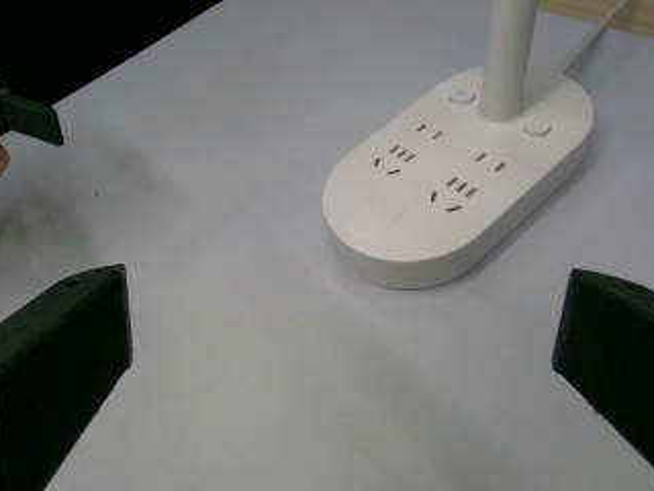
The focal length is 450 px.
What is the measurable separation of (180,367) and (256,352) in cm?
4.7

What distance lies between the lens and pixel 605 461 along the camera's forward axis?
0.190 meters

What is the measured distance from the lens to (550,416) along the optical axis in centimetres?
20.4

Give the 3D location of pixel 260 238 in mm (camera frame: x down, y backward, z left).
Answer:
(-5, -298, 45)

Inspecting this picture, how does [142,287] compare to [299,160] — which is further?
[299,160]

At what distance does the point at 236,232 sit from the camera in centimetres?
30.6

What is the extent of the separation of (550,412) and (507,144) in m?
0.144

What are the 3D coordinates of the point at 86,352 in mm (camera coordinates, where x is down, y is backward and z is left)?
(18, -71, 40)

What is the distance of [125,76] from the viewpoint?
47.0 centimetres

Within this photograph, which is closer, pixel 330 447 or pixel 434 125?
pixel 330 447

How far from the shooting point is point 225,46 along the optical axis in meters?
0.461

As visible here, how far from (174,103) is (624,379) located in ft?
1.386

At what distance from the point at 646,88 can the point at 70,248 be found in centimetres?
42.2

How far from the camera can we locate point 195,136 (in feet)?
1.250

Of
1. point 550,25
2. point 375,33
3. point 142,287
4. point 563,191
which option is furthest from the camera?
point 375,33

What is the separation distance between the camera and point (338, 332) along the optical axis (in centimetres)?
24.7

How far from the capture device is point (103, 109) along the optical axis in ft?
1.444

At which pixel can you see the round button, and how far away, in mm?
[460, 97], 290 mm
